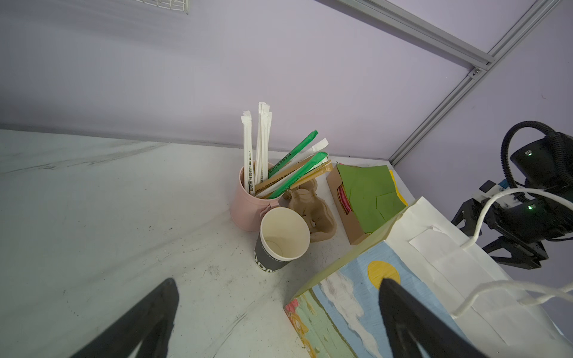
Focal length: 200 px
(1) the camera and point 203,44 less than 20 centimetres apart?
Solution: no
(2) What is the Euclidean distance between point 254,49 and point 300,236? Report lengths in centimetres.
Solution: 37.4 centimetres
(3) how far away is point 139,93 from the camera in this shot
Report lengths in centimetres.
Solution: 44.6 centimetres
(4) Point 139,93 from point 186,64, distance? Report lengths in centimetres.
Solution: 12.5 centimetres
